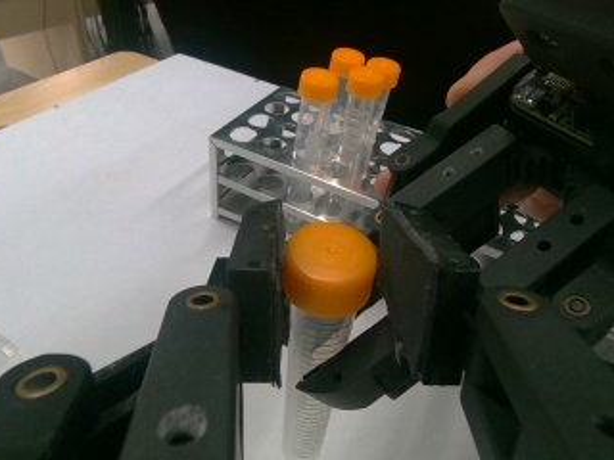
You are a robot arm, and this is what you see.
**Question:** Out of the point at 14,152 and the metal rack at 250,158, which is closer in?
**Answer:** Looks like the metal rack at 250,158.

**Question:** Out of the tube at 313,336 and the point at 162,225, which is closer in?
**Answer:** Looks like the tube at 313,336.

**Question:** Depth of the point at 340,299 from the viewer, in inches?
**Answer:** The depth is 3.6 in.

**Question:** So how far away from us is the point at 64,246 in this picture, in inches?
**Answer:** That's 11.1 in.

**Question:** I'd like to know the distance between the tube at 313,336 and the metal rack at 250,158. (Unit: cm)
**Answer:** Around 18.5 cm, point to point.

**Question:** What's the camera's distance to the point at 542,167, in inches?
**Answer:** 5.1 in, roughly.

